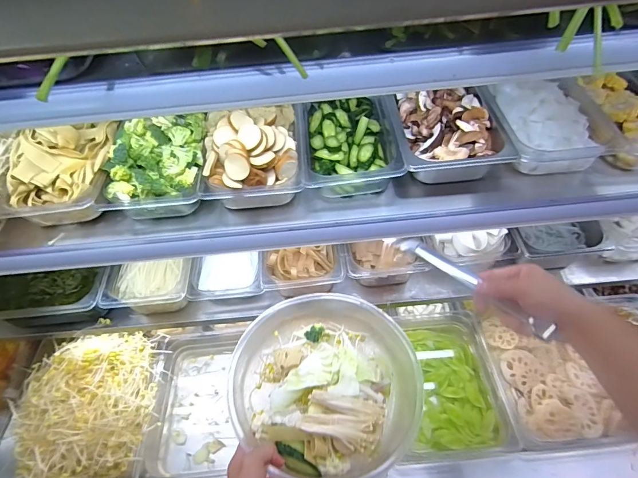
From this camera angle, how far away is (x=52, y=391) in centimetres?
77.8

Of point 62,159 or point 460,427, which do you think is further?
point 460,427

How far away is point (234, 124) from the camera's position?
578 mm

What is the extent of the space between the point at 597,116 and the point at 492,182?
21.2 cm

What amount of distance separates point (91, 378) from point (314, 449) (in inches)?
22.33

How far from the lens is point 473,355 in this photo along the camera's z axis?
91.1cm

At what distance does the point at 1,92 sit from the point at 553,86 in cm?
84.8

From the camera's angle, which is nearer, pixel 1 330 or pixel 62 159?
pixel 62 159

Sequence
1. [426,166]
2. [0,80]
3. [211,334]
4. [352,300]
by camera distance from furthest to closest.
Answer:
[211,334]
[352,300]
[426,166]
[0,80]

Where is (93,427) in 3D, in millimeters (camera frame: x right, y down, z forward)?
(-455, 382, 744)

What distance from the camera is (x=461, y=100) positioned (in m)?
0.669

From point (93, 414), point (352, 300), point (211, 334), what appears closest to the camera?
point (352, 300)

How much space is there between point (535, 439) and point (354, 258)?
522 mm

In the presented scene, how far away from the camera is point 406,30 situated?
15.74 inches

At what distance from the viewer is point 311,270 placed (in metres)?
0.754

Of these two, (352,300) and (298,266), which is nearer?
(352,300)

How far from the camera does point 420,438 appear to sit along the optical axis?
81.5 cm

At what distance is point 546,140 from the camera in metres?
0.613

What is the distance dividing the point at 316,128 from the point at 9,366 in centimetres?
100.4

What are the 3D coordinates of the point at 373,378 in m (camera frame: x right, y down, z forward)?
(0.091, 0.231, 0.610)

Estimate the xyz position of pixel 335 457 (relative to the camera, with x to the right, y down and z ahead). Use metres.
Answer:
(0.025, 0.319, 0.537)

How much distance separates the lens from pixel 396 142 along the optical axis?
623 millimetres

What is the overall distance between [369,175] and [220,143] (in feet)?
0.786
